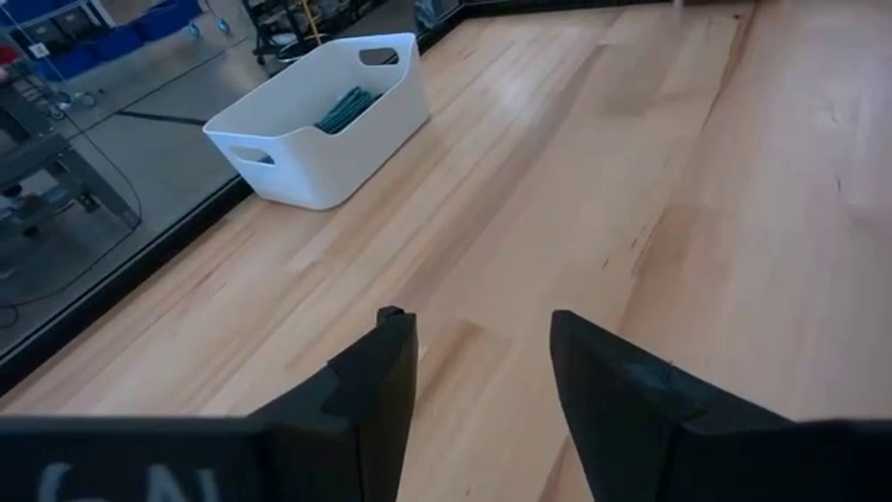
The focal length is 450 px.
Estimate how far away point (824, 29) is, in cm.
41.7
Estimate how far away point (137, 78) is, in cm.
381.6
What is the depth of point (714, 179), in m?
0.31
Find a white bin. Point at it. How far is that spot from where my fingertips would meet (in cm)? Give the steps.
Where the fingertips would meet: pixel (491, 334), depth ≈ 11.0 cm
White bin: pixel (304, 168), depth ≈ 38.1 cm
Ahead = object depth − fingertip depth = 38.1 − 11.0 = 27.1 cm
Right of the fingertips ≈ -13.3 cm
Down from the fingertips ≈ -9.3 cm
Total distance = √(ahead² + right² + down²) = √(27.1² + (-13.3)² + (-9.3)²) = 31.6 cm
